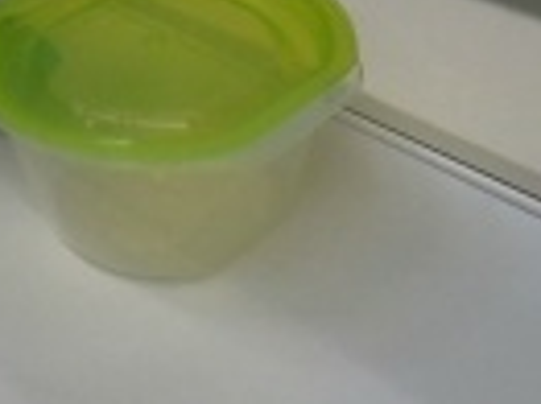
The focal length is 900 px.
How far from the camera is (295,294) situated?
0.847 ft

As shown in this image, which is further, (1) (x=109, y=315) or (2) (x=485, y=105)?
(2) (x=485, y=105)

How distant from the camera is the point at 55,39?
26.6 cm

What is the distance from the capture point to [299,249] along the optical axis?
0.889 feet

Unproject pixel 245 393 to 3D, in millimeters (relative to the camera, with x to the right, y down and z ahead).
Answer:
(-7, 49, 232)

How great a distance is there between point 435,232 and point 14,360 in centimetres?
13.0

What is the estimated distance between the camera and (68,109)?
242 mm

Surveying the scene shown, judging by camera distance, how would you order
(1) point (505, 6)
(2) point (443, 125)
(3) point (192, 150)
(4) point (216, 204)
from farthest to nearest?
(1) point (505, 6), (2) point (443, 125), (4) point (216, 204), (3) point (192, 150)

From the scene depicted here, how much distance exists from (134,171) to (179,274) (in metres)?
0.047

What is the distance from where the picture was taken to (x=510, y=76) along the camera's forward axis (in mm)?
316

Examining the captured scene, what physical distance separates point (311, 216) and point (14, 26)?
0.107 m

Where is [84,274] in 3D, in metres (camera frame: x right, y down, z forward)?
(-0.055, 0.021, 0.262)

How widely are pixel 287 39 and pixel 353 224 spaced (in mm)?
60

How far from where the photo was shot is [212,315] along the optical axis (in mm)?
251

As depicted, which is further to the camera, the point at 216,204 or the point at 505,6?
the point at 505,6

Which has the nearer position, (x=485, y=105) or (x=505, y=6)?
(x=485, y=105)

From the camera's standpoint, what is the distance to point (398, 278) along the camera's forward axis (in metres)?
0.264

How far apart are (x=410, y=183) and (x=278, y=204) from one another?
1.91 inches

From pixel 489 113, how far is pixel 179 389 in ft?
0.458

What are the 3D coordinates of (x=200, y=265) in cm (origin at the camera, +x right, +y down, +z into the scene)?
(-2.1, 1.9, 26.0)

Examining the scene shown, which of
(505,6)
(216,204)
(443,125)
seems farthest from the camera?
(505,6)

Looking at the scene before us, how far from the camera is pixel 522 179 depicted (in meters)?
0.284

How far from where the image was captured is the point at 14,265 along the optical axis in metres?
0.263
